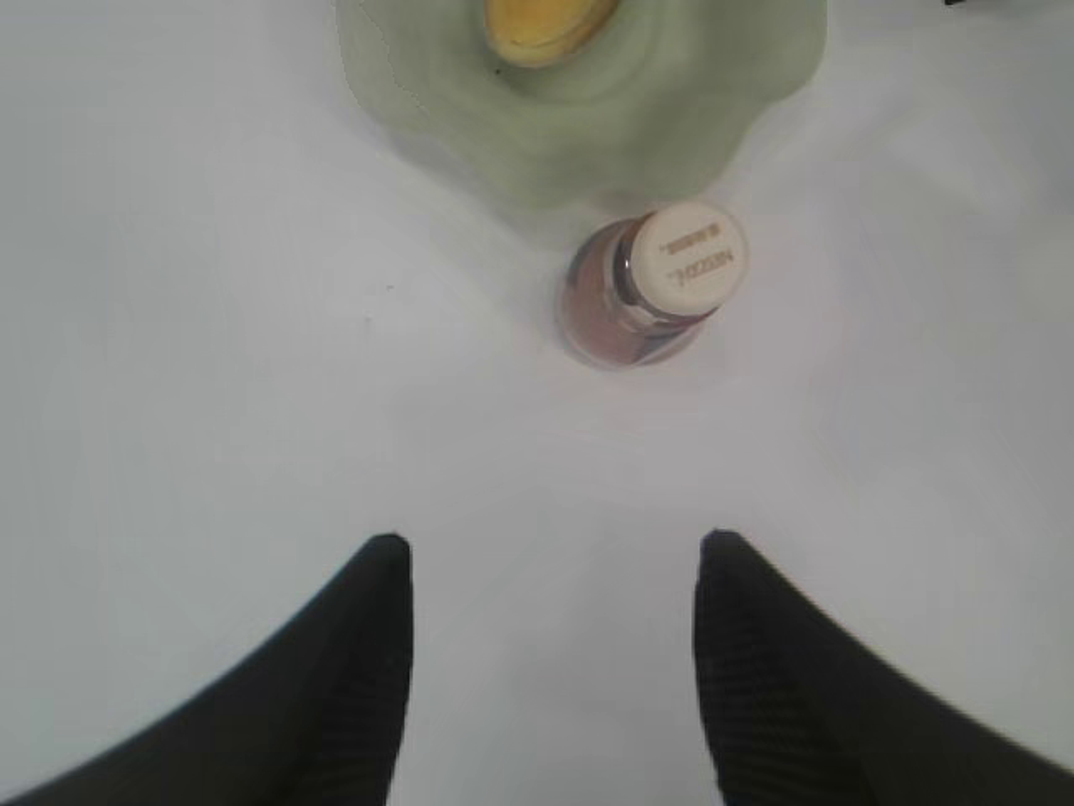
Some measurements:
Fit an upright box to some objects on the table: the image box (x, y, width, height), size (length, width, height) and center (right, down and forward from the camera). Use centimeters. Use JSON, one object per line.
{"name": "jar with white lid", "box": [559, 202, 189, 166], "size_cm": [4.4, 4.3, 16.5], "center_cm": [3.1, -3.6, 30.9]}

